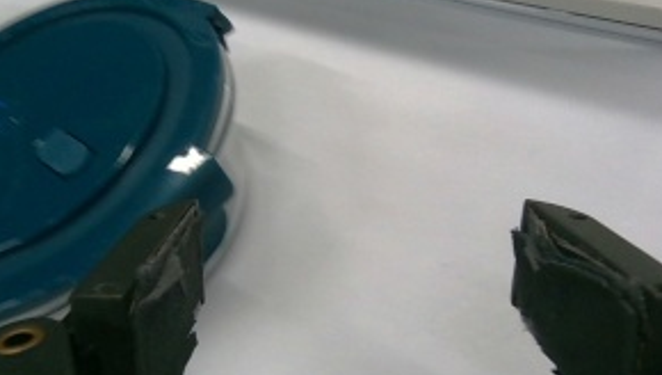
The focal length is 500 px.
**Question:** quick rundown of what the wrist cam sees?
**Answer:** A round container with a dark blue lid sits on a white surface at the left, partly out of frame. Two dark, worn-looking gripper fingers show at the lower left and lower right. The area between them is empty.

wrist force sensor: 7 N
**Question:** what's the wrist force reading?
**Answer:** 7 N

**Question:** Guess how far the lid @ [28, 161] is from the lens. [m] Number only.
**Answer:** 0.157

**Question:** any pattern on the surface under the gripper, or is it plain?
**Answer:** It looks plain, with no printed pattern, just some soft shadows.

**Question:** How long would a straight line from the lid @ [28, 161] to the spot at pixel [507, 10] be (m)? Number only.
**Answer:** 0.222

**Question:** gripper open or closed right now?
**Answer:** The gripper is open, with a wide gap between its two fingers.

